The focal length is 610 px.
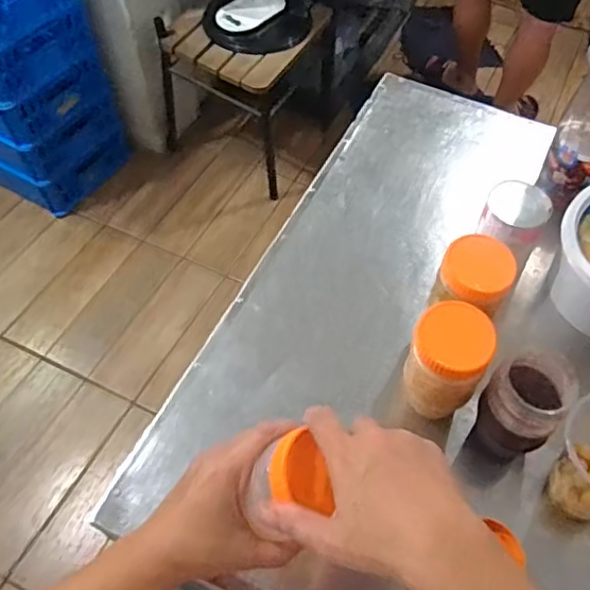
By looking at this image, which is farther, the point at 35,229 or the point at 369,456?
the point at 35,229

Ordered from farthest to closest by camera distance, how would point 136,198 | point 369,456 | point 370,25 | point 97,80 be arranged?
point 370,25 > point 136,198 > point 97,80 > point 369,456

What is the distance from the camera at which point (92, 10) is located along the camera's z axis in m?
1.673

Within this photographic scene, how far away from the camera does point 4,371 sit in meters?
1.678

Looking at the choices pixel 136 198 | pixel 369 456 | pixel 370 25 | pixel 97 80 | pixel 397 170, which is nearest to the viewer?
pixel 369 456

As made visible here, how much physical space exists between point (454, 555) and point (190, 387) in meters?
0.384

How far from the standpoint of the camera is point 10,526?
1.499 m

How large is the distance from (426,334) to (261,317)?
0.237 m

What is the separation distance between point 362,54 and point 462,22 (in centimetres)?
45.3

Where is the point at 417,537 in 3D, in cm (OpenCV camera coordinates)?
(7.2, 13.8, 36.2)

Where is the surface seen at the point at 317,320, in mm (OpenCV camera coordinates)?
(30, 28, 730)

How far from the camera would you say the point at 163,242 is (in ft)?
6.327

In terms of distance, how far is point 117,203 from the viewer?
6.630ft

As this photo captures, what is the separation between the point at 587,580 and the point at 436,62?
7.123 feet

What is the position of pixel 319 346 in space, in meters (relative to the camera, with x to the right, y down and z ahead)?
(0.032, 0.057, 0.710)

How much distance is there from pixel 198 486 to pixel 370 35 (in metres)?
2.313

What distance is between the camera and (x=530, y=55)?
1935 millimetres

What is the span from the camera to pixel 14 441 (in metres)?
1.583

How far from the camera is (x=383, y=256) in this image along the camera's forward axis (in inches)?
30.68

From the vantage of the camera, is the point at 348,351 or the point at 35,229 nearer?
the point at 348,351

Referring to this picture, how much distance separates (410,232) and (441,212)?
0.061 metres

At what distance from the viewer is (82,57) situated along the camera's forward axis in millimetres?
1727
